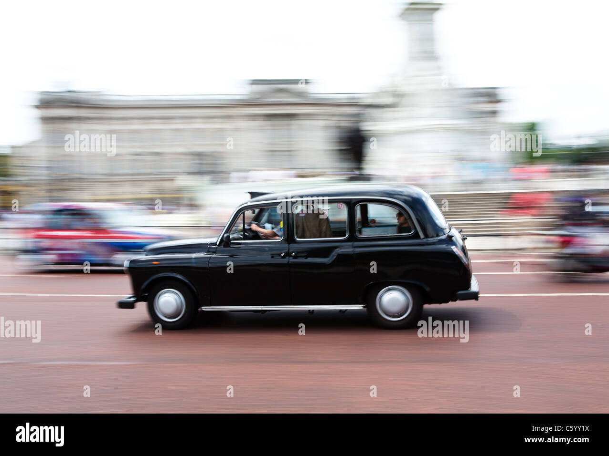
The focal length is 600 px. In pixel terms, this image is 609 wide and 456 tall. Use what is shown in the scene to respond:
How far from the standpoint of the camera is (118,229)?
13399mm

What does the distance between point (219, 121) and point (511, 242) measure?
51.3m

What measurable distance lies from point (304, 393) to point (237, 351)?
1.52m

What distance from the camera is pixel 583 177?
29.6m

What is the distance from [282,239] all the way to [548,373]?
314 cm

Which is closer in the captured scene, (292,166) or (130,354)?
(130,354)

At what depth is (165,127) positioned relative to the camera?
211 feet

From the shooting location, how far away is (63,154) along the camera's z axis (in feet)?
199

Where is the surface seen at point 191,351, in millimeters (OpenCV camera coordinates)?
(-1187, 1300, 6340)

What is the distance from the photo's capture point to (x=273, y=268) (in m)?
6.88

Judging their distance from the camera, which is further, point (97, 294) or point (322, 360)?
point (97, 294)

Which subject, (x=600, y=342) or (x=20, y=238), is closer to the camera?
(x=600, y=342)

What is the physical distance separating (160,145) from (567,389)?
63.3 meters

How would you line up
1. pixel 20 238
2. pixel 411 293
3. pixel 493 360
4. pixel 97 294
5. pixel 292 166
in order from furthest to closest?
pixel 292 166
pixel 20 238
pixel 97 294
pixel 411 293
pixel 493 360

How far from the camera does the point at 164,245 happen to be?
744 centimetres

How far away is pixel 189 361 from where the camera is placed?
19.6 ft

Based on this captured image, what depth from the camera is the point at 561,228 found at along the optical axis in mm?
10751

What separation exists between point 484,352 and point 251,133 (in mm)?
60398

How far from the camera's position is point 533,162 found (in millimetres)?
59175

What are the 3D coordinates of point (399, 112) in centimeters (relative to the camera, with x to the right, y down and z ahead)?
(421, -511, 2672)

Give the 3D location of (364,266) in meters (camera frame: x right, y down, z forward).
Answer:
(0.67, 0.43, 6.74)

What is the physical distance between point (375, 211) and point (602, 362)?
2755 millimetres

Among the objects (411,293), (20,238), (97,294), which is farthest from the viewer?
(20,238)
